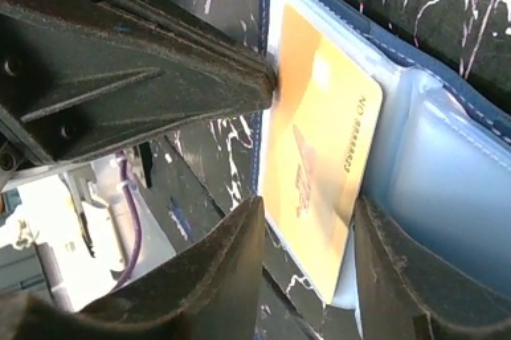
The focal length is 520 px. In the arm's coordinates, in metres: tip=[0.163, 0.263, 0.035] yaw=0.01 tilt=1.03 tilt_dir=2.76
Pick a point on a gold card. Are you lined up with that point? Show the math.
Gold card: at (326, 111)
Where the gripper would land if it went straight down: (333, 199)
Offset right in the picture ≈ -0.009 m
Offset up in the picture ≈ 0.024 m
Picture right, in the arm's axes = (cos(yaw), sin(yaw)) = (cos(0.01), sin(0.01)) = (1.000, 0.010)
Picture up, in the arm's axes = (-sin(yaw), cos(yaw)) = (-0.010, 1.000)
Move = offset right × picture right + offset up × picture up = -0.009 × (1.000, 0.010) + 0.024 × (-0.010, 1.000) = (-0.009, 0.024) m
Target = tip + move = (0.163, 0.263) + (-0.009, 0.024) = (0.154, 0.287) m
Length of the move = √((-0.009)² + 0.024²) = 0.026 m
Lined up (within 0.02 m)? 0.026 ≥ 0.02, so no
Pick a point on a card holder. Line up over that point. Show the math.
Card holder: at (502, 204)
Where the gripper would land if it went straight down: (333, 199)
Offset right in the picture ≈ 0.049 m
Offset up in the picture ≈ 0.027 m
Picture right, in the arm's axes = (cos(yaw), sin(yaw)) = (cos(0.01), sin(0.01)) = (1.000, 0.010)
Picture up, in the arm's axes = (-sin(yaw), cos(yaw)) = (-0.010, 1.000)
Move = offset right × picture right + offset up × picture up = 0.049 × (1.000, 0.010) + 0.027 × (-0.010, 1.000) = (0.049, 0.027) m
Target = tip + move = (0.163, 0.263) + (0.049, 0.027) = (0.212, 0.290) m
Length of the move = √(0.049² + 0.027²) = 0.056 m
Lined up before the move (within 0.02 m)? 0.056 ≥ 0.02, so no
